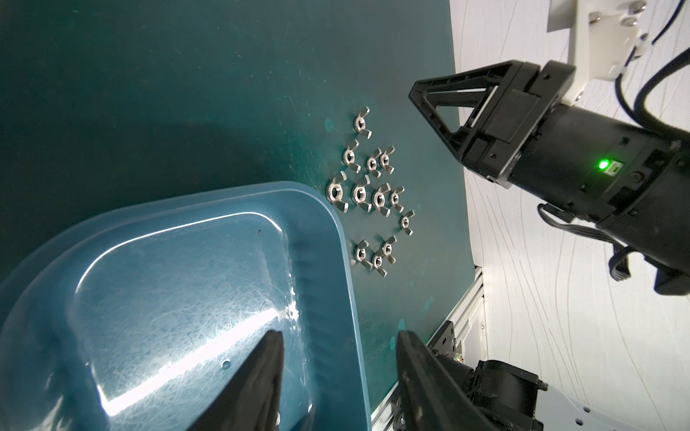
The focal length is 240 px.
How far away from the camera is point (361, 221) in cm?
28.7

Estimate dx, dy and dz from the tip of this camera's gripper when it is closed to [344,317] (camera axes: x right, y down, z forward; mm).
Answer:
(1, 29, 95)

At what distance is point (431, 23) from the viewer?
42.0cm

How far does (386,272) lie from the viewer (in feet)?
1.020

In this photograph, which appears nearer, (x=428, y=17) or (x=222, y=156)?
(x=222, y=156)

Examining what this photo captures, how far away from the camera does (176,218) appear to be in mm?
157

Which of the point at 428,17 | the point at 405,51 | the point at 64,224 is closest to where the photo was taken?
the point at 64,224

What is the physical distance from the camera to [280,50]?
0.215 metres

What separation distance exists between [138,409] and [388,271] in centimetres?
26.0

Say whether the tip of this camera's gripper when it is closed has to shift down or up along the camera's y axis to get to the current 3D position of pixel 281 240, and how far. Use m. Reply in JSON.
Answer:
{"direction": "up", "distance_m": 0.026}

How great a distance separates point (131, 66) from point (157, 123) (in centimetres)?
3.2

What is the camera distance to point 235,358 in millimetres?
184

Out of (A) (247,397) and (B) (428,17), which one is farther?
(B) (428,17)

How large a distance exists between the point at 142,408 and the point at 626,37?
0.363 metres

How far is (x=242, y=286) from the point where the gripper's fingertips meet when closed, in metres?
0.121

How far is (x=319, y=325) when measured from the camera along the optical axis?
8.38 inches

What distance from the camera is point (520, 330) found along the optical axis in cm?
56.5

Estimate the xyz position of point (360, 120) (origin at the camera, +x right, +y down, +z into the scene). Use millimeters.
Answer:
(21, -100, 286)

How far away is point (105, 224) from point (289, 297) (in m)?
0.147

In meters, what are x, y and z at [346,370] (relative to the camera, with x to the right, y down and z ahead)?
(0.003, 0.126, 0.202)

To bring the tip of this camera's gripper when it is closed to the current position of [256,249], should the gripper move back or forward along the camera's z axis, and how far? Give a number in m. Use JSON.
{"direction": "forward", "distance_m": 0.100}

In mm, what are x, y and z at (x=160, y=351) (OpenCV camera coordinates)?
(-116, 84, 153)

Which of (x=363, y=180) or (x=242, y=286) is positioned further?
(x=363, y=180)

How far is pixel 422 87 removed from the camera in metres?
0.210

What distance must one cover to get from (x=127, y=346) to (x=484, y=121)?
26.4 cm

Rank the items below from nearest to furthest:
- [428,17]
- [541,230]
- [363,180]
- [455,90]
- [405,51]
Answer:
1. [455,90]
2. [363,180]
3. [405,51]
4. [428,17]
5. [541,230]

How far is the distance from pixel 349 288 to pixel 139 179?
0.497 ft
